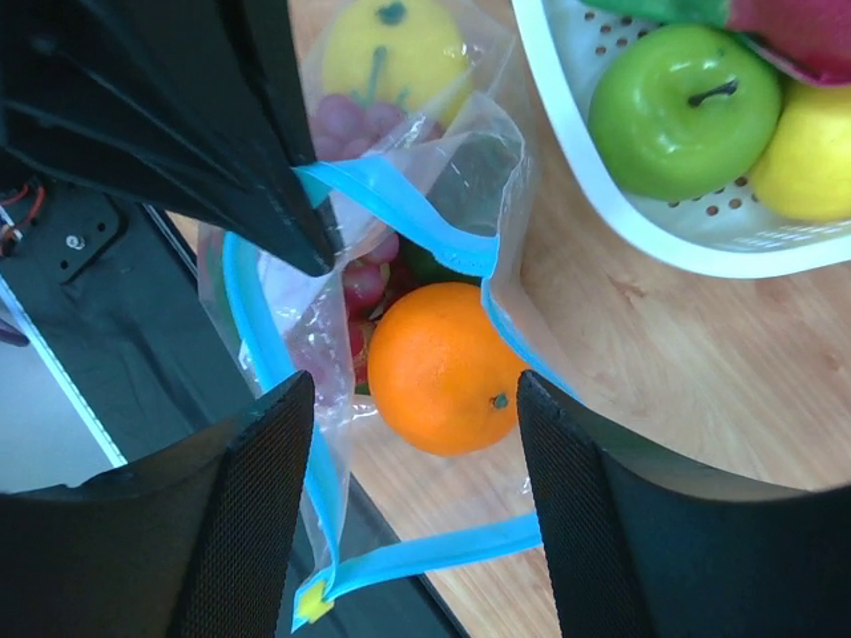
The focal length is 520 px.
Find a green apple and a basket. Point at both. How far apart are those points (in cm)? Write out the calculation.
Green apple: at (684, 113), depth: about 22.2 cm
Basket: at (722, 233), depth: about 27.5 cm
Gap across the image: about 6.5 cm
Depth gap = 27.5 - 22.2 = 5.3 cm
Total distance = sqrt(gap across the image^2 + depth gap^2) = sqrt(6.5^2 + 5.3^2) = 8.4 cm
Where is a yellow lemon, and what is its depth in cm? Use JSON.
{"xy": [802, 176], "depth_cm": 22.1}
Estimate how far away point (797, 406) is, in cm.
27.7
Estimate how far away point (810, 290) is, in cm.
27.5
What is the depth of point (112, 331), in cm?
35.9
